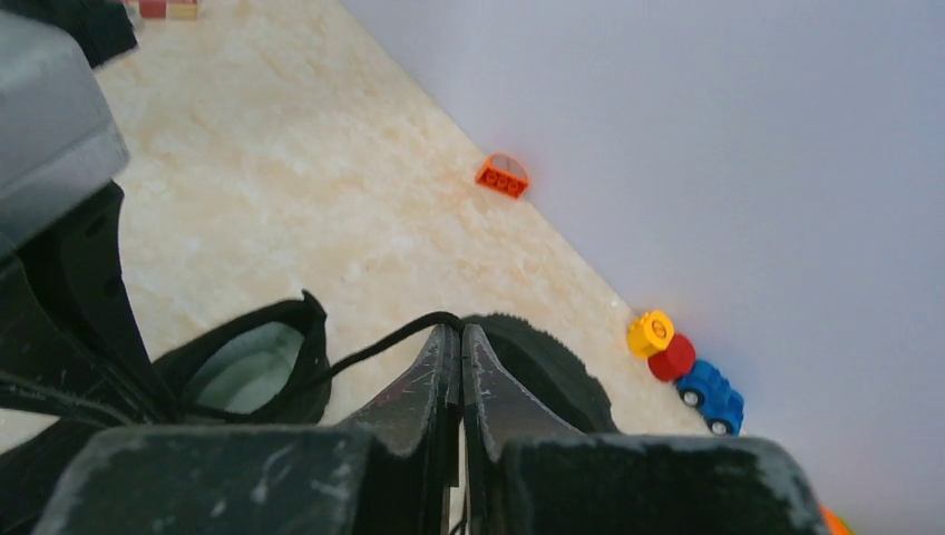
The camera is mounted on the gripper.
Q: Robot, is the smooth pale insole at 241,378 under 40 centimetres from your finger tips?
A: Yes.
Q: Sideways adjustment for the shoe at 211,370? A rough figure will do. Spell it out.
A: Fifteen centimetres to the left.
Q: What's the range from the camera to the shoe at 211,370? A rough figure will do. Spell it out.
A: Twenty-eight centimetres.
